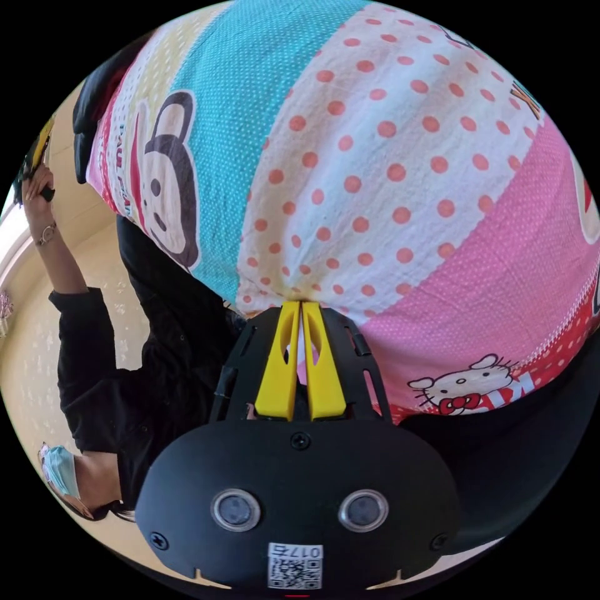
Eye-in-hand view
From the camera's viewpoint, the farther of the surface at 327,307 and the surface at 283,200 is the surface at 327,307.
The straight-line distance between the surface at 210,232 and the surface at 327,307 is 10.9 cm.
In the real scene, the surface at 309,244 and the surface at 165,248 are separated by 19.0 cm, point to point.
The surface at 309,244 lies at roughly 10.3 cm from the camera.
The direct distance between the surface at 283,200 and the surface at 264,177 works out to 1.8 cm.
The surface at 397,396 sits deeper in the scene than the surface at 210,232, by 2.3 cm.
Seen from the camera, the surface at 165,248 lies at a depth of 17.2 cm.
The depth of the surface at 264,177 is 8.4 cm.
